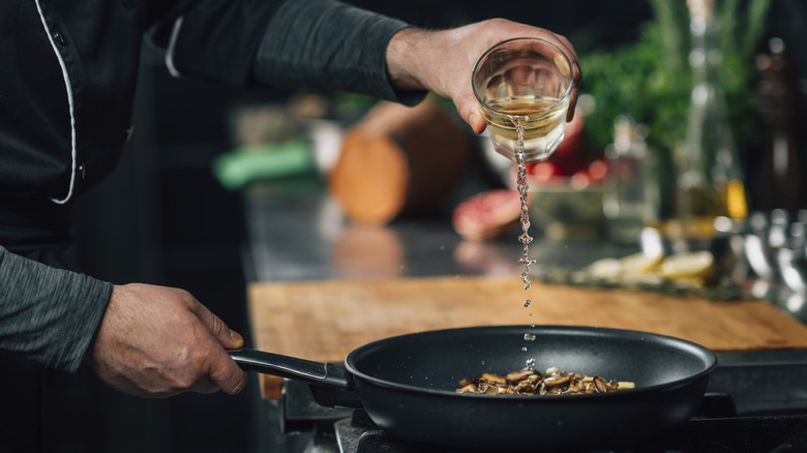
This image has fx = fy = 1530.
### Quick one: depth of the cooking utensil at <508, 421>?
Maybe 1.076 meters.

